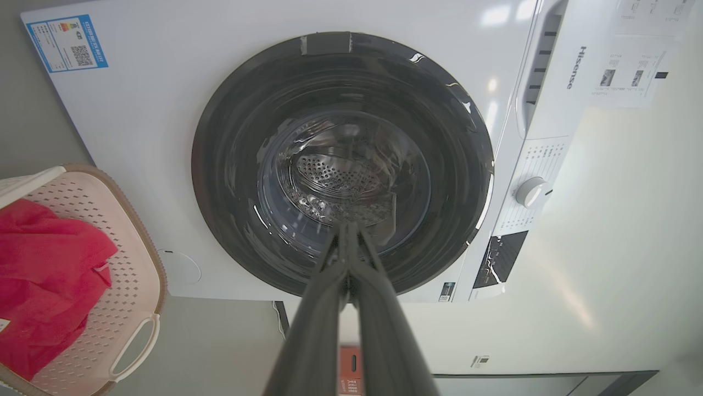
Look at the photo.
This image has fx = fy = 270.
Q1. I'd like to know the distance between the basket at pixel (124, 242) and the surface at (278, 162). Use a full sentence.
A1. Taking depth into account, the basket at pixel (124, 242) and the surface at (278, 162) are 11.2 inches apart.

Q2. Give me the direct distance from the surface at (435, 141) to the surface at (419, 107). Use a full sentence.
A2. Between the surface at (435, 141) and the surface at (419, 107), the distance is 2.3 inches.

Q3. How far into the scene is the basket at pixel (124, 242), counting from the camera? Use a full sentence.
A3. From the viewpoint of this photo, the basket at pixel (124, 242) is 16.7 inches away.

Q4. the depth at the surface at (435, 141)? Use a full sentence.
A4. Relative to the camera, the surface at (435, 141) sits at a depth of 15.5 inches.

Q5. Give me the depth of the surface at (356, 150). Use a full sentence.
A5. The surface at (356, 150) has a depth from the camera of 17.9 inches.

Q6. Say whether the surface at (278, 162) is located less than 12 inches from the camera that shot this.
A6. no

